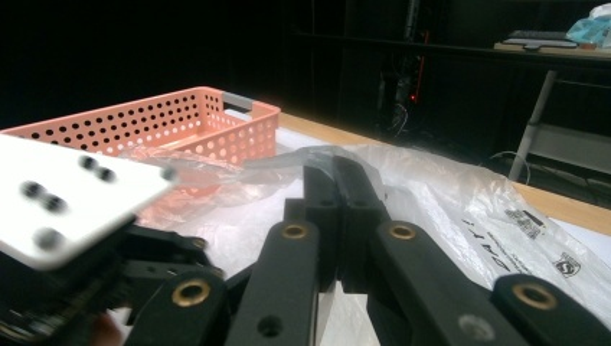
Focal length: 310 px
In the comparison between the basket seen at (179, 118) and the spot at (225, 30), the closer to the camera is the basket seen at (179, 118).
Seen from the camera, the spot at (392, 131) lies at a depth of 2.0 meters.
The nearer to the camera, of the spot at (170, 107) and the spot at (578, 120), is the spot at (170, 107).
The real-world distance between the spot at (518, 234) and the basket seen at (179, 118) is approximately 0.5 meters.
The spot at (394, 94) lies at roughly 1.9 meters from the camera.
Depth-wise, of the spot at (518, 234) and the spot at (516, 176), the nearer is the spot at (518, 234).
